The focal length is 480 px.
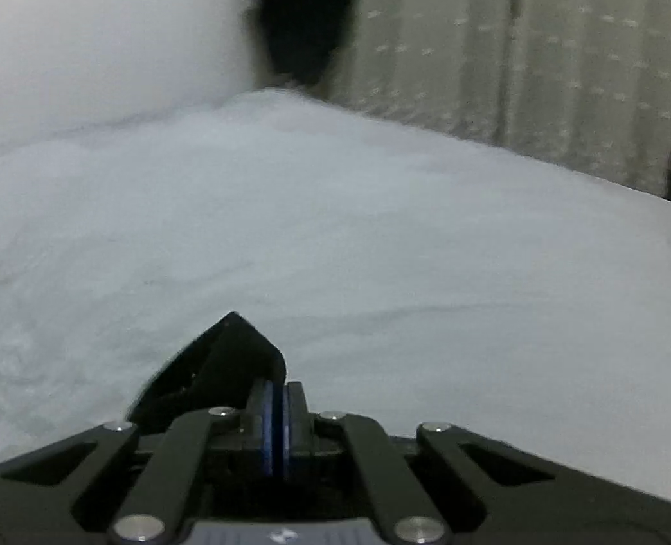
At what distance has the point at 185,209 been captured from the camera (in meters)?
0.617

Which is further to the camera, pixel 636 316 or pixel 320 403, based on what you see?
pixel 636 316

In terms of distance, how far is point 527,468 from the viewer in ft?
0.243

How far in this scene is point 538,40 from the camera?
1840 millimetres

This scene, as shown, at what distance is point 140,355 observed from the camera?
0.343 metres

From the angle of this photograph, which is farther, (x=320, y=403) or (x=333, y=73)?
(x=333, y=73)

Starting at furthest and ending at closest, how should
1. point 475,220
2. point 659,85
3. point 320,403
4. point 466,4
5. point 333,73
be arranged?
1. point 333,73
2. point 466,4
3. point 659,85
4. point 475,220
5. point 320,403

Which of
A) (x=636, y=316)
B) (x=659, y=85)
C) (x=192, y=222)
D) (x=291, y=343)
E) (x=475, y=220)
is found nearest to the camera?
(x=291, y=343)

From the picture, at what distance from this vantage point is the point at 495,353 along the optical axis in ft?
1.316

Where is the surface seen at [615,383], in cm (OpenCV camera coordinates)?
(25.6, 9.8, 37.4)

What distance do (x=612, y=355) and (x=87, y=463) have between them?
47.0 centimetres

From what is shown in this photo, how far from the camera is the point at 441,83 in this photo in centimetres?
214.9

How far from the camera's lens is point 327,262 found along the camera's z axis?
52.4 centimetres

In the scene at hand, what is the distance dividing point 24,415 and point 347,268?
35.0 cm

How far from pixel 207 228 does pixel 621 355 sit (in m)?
0.488

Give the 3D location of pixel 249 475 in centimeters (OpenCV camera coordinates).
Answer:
(-1.7, 4.1, 8.9)

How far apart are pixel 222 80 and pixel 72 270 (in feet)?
6.432

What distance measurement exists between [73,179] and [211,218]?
294mm

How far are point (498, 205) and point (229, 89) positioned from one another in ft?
5.890

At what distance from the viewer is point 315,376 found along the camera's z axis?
34.9 cm

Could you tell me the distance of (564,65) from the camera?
71.91 inches

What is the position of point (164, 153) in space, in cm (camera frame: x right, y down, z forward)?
(-32.8, -23.4, 86.9)

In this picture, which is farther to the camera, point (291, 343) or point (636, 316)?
point (636, 316)
